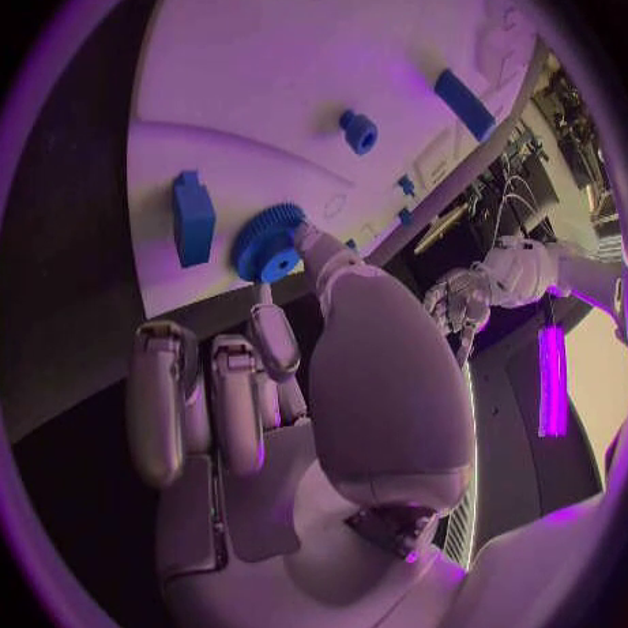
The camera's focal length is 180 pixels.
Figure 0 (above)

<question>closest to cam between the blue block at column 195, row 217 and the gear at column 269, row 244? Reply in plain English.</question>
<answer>the blue block</answer>
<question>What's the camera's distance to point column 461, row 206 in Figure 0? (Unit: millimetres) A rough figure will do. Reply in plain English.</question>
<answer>Looks like 1106 millimetres.</answer>
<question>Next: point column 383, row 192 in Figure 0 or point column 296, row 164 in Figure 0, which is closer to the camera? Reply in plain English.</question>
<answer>Point column 296, row 164 in Figure 0, it seems.</answer>
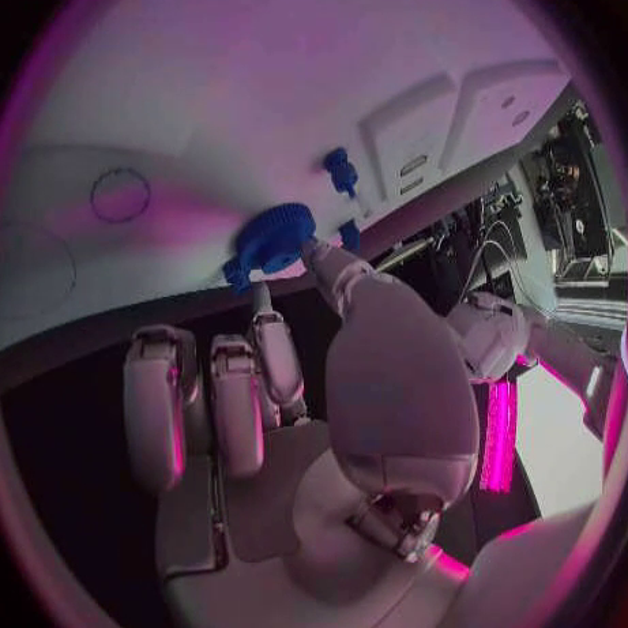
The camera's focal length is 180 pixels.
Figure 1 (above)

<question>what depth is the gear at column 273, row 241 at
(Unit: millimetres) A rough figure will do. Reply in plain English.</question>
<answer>It's about 119 millimetres away.</answer>
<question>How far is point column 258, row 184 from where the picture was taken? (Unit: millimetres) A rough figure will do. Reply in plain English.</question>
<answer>About 81 millimetres from the camera.</answer>
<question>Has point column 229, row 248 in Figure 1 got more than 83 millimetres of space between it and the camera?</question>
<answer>Yes</answer>
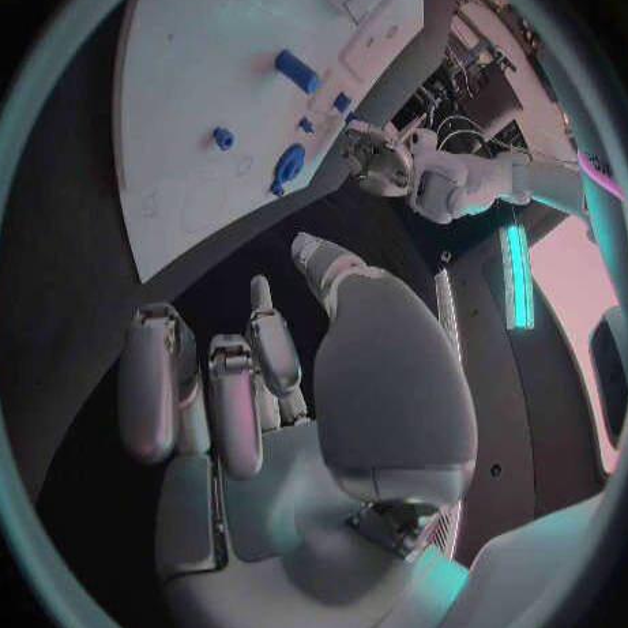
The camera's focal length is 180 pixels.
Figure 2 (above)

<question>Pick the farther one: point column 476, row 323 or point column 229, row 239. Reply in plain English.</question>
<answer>Point column 476, row 323, it's more distant.</answer>
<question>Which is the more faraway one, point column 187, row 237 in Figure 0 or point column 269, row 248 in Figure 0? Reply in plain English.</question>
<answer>Point column 269, row 248 in Figure 0 is the farther one.</answer>
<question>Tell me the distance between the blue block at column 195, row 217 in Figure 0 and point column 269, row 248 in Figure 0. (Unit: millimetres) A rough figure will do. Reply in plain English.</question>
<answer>roughly 62 millimetres</answer>
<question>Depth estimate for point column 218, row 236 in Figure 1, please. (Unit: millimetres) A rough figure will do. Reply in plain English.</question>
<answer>101 millimetres or so.</answer>
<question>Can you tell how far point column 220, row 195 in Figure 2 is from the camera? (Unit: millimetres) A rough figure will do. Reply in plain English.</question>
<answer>184 millimetres.</answer>
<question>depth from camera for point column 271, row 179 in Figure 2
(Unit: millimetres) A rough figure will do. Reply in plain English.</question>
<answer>It's roughly 260 millimetres from the lens.</answer>
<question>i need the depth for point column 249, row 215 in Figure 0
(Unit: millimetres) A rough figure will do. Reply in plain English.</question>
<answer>98 millimetres or so.</answer>
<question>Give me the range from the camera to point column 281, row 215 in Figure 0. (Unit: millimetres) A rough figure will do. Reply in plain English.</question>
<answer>Its depth is about 106 millimetres.</answer>
